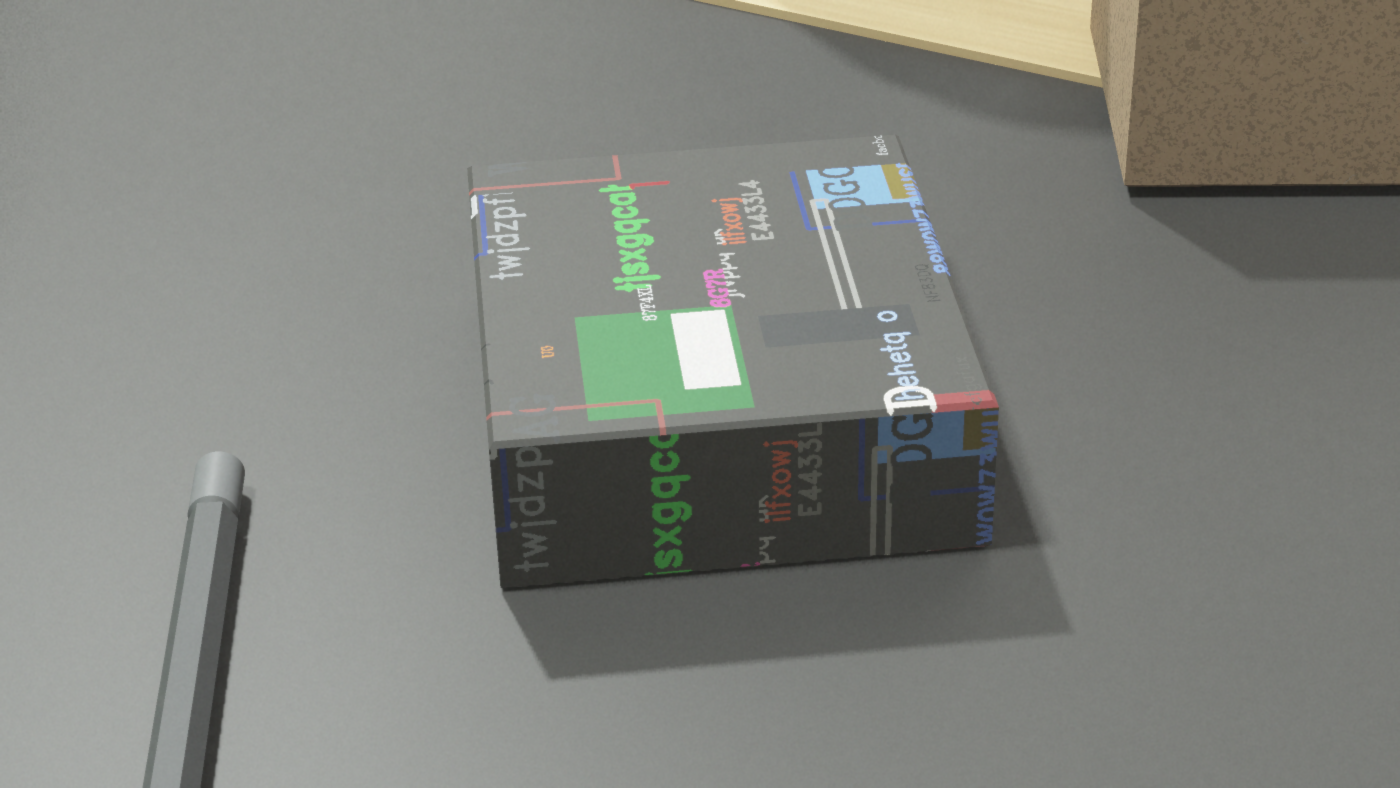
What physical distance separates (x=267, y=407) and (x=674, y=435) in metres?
0.09

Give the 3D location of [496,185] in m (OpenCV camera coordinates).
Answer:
(-0.034, -0.035, 0.430)

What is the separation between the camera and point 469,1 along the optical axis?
550mm

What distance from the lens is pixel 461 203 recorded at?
18.85 inches

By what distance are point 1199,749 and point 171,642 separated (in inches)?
5.70

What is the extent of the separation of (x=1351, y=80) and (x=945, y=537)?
133 mm

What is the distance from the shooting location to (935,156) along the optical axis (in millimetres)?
490

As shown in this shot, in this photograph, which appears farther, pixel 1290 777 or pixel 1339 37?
pixel 1339 37

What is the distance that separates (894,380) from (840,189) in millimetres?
57

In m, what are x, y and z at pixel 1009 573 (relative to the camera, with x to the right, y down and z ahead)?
(0.046, 0.027, 0.384)

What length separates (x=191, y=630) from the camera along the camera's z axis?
0.36 meters

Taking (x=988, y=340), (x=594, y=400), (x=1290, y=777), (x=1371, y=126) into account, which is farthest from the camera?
(x=1371, y=126)

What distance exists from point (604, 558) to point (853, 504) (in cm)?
3.8

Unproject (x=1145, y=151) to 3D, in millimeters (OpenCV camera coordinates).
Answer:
(81, -44, 469)

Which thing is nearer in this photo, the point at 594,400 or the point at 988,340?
the point at 594,400

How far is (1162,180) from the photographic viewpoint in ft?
1.55

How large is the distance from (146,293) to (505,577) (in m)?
0.11

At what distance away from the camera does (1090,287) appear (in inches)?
17.70

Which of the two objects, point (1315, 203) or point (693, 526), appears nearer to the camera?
point (693, 526)

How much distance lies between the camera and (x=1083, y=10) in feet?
1.76

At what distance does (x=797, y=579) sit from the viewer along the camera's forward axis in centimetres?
38.4

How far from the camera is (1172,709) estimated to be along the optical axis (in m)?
0.36

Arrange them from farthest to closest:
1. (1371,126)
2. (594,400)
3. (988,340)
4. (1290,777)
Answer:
(1371,126) → (988,340) → (594,400) → (1290,777)
